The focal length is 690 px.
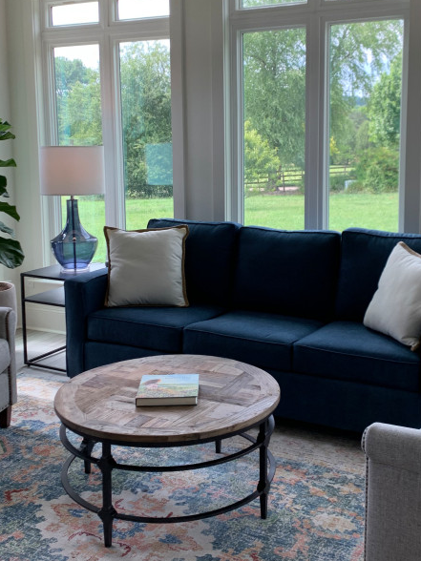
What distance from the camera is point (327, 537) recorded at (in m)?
2.61

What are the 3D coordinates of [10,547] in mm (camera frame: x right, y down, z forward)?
(-721, 957, 2609)

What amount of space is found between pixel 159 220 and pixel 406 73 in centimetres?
179

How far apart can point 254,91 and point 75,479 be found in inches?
104

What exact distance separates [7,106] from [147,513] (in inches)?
143

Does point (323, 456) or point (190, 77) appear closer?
point (323, 456)

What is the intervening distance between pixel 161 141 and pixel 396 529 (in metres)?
3.39

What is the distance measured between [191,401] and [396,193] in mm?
2130

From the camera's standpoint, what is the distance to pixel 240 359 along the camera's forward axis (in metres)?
3.58

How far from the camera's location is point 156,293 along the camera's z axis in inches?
161

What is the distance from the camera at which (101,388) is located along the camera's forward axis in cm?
283

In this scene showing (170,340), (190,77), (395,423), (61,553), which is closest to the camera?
(61,553)

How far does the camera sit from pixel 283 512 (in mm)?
2788

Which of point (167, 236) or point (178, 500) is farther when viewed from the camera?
point (167, 236)

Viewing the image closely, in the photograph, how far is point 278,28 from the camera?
428cm

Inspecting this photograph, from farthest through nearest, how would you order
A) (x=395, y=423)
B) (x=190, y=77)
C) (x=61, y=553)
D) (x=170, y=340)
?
(x=190, y=77)
(x=170, y=340)
(x=395, y=423)
(x=61, y=553)

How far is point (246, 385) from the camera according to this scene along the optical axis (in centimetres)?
280

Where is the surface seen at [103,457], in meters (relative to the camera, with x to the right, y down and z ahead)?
(-0.38, 0.62, 2.52)

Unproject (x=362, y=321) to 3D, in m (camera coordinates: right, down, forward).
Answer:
(0.82, 0.22, 3.74)

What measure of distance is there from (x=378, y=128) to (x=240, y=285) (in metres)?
1.26

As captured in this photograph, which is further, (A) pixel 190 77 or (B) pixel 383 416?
(A) pixel 190 77

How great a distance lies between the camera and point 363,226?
13.9 ft

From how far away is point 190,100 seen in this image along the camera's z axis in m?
4.60
